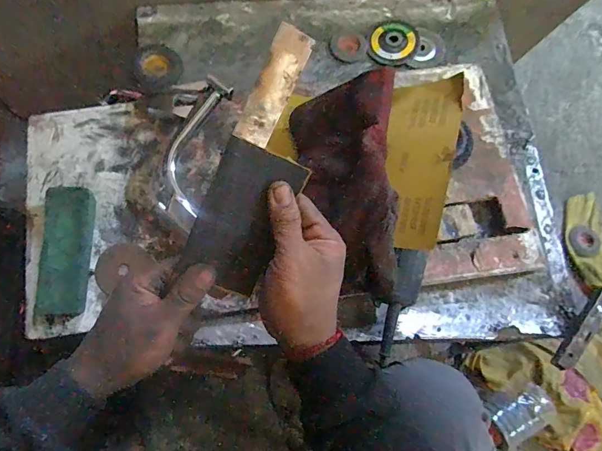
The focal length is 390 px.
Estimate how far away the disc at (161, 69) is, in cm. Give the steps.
Edges: (133, 69), (183, 69)
Physical size ~ 8.4 cm
Size in the image = 183 - 133 = 50 px
Distance from the camera = focal length * physical size / size in the image = 390 * 8.4 / 50 = 65.5 cm
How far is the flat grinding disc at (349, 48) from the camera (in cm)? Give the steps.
Edges: (328, 47), (366, 47)
Physical size ~ 6.6 cm
Size in the image = 366 - 328 = 38 px
Distance from the camera = focal length * physical size / size in the image = 390 * 6.6 / 38 = 67.7 cm
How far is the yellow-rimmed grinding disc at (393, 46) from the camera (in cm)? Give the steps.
Edges: (368, 43), (418, 43)
Physical size ~ 8.8 cm
Size in the image = 418 - 368 = 50 px
Distance from the camera = focal length * physical size / size in the image = 390 * 8.8 / 50 = 68.6 cm
